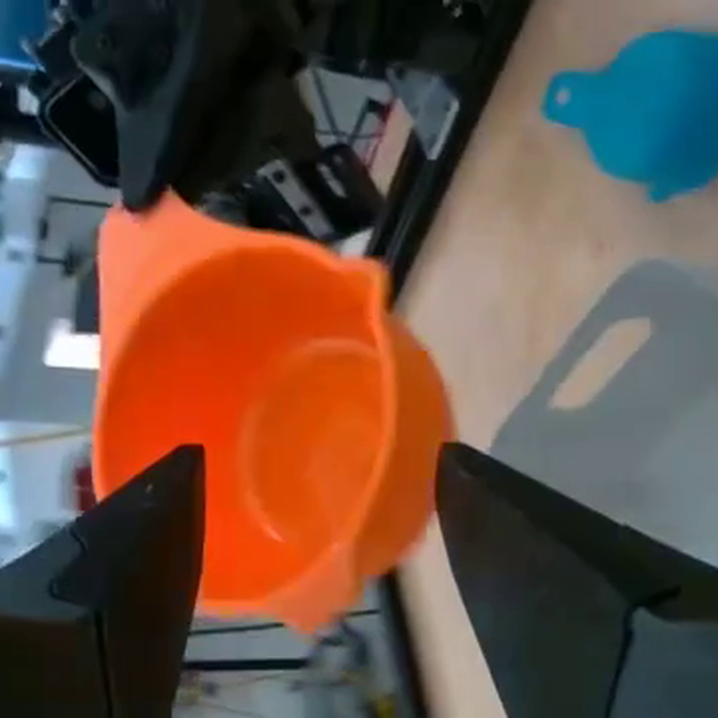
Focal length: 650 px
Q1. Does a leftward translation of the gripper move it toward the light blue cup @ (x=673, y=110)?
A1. no

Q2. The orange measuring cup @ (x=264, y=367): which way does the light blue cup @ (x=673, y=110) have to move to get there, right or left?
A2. left

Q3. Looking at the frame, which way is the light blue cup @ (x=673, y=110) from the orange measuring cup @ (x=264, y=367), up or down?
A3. up

